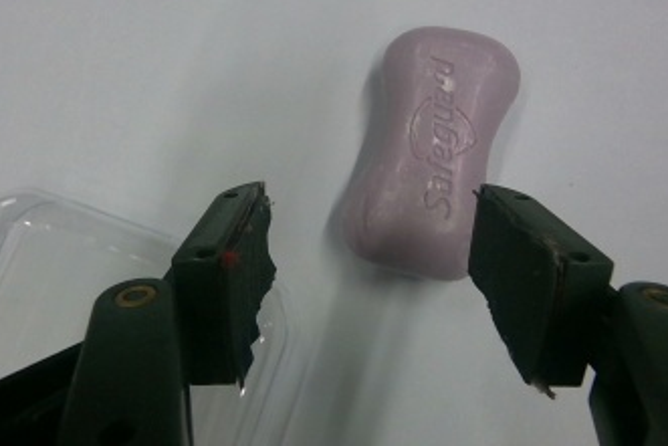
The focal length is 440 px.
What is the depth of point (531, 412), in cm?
15.3
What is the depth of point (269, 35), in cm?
19.4
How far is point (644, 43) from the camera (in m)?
0.179
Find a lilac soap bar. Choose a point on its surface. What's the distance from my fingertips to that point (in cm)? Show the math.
Where the fingertips would meet: at (368, 233), depth ≈ 11.4 cm
Lilac soap bar: at (451, 77), depth ≈ 15.0 cm
Forward = object depth - fingertip depth = 15.0 - 11.4 = 3.6 cm
Right of the fingertips ≈ 3.1 cm
Down from the fingertips ≈ -5.1 cm
Total distance = √(forward² + right² + down²) = √(3.6² + 3.1² + (-5.1)²) = 7.0 cm
